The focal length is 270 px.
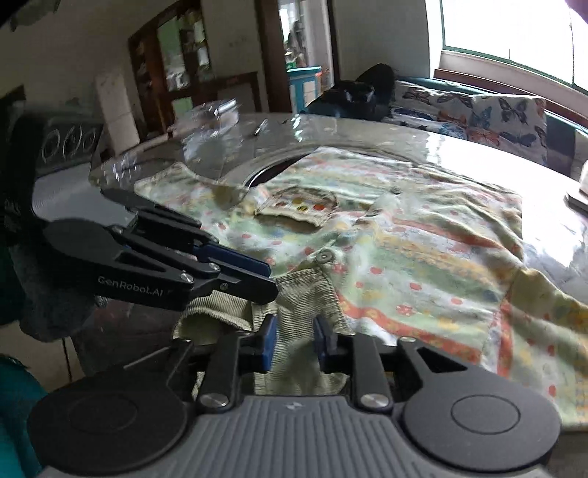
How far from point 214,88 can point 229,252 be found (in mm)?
2843

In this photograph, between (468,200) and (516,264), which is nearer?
(516,264)

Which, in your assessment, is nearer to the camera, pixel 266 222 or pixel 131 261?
pixel 131 261

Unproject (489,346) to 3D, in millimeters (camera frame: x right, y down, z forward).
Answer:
(128, 60, 137)

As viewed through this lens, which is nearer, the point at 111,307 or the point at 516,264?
the point at 516,264

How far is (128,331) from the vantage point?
0.619 feet

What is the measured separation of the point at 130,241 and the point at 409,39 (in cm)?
226.1

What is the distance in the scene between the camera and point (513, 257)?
182 millimetres

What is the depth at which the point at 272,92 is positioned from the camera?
2438 mm

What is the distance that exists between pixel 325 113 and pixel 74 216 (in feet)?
5.07

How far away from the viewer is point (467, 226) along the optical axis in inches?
9.47

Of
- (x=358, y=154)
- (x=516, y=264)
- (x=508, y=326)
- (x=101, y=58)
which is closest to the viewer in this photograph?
(x=508, y=326)

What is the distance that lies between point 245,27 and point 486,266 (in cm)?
307.7

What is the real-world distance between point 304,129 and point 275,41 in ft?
7.99

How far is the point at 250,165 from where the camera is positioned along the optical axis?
1.412 ft

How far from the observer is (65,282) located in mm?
102

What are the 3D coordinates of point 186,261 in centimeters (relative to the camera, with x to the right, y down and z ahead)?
(-6.2, 0.4, 14.8)

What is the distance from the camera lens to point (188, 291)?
0.13 m

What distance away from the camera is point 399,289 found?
19.3 centimetres

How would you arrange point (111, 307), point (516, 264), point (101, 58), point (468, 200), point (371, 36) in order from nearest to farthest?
point (516, 264)
point (111, 307)
point (468, 200)
point (371, 36)
point (101, 58)

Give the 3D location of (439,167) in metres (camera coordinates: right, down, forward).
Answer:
(0.218, -0.131, 0.355)

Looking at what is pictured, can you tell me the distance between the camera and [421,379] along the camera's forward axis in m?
0.06

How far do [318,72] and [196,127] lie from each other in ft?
11.55
